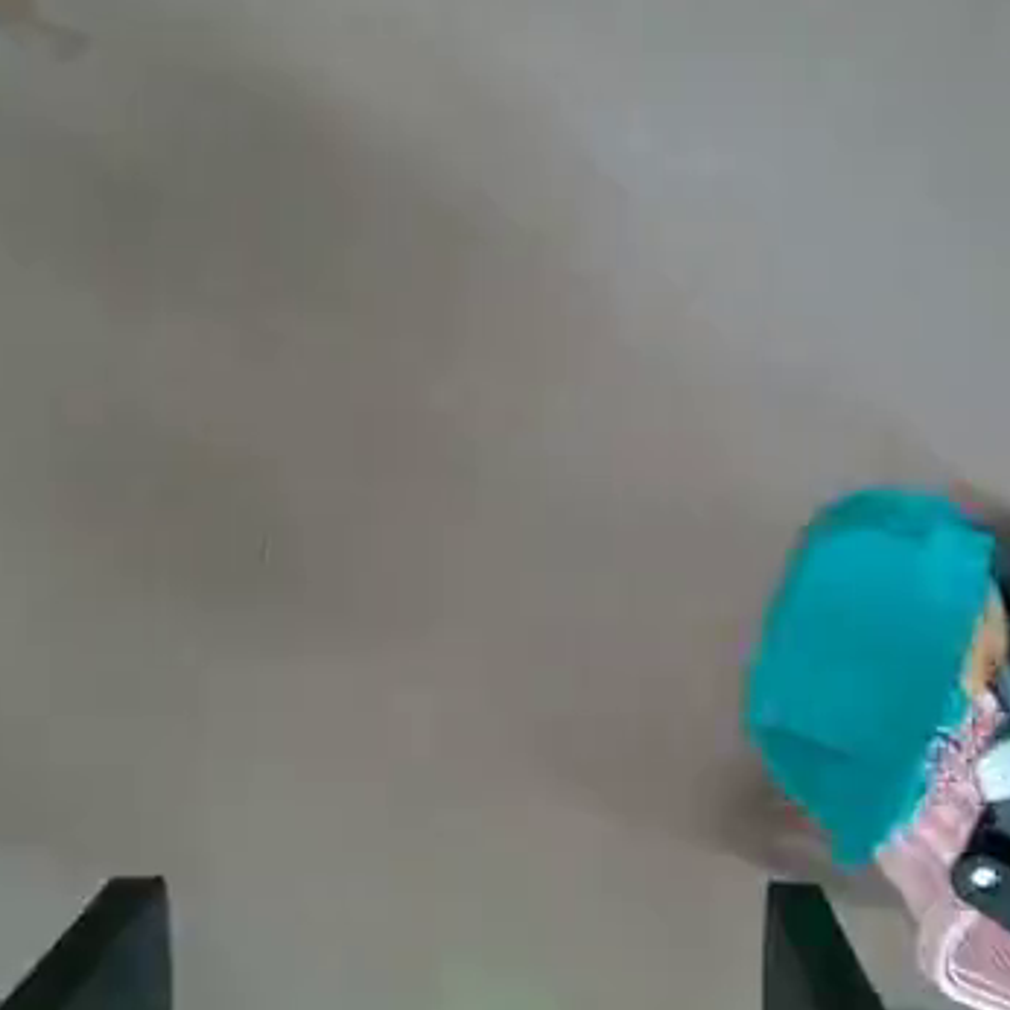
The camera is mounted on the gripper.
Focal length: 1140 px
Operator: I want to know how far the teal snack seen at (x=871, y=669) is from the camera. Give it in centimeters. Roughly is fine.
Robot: It's roughly 23 centimeters from the lens.
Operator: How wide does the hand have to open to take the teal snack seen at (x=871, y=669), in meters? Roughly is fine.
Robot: Close to 0.05 meters.
